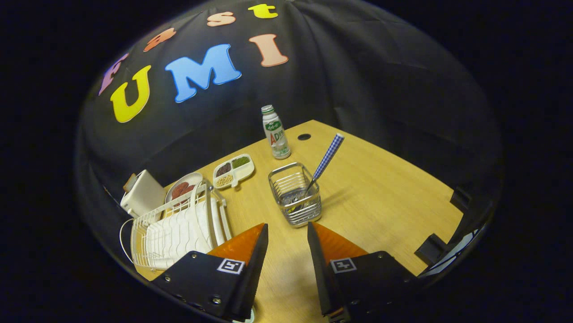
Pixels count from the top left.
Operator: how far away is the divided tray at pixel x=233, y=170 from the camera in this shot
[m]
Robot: 0.505 m.
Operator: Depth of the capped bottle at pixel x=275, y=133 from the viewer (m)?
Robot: 0.451 m.
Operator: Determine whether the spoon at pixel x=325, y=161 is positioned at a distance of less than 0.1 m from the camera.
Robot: No.
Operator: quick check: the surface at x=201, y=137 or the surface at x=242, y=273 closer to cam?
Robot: The surface at x=242, y=273.
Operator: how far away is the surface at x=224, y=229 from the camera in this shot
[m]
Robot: 0.289 m.
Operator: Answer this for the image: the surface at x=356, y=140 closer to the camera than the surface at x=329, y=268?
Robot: No.
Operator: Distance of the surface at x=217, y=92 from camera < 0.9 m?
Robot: Yes.
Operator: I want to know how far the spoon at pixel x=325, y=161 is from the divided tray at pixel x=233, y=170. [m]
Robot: 0.385 m.
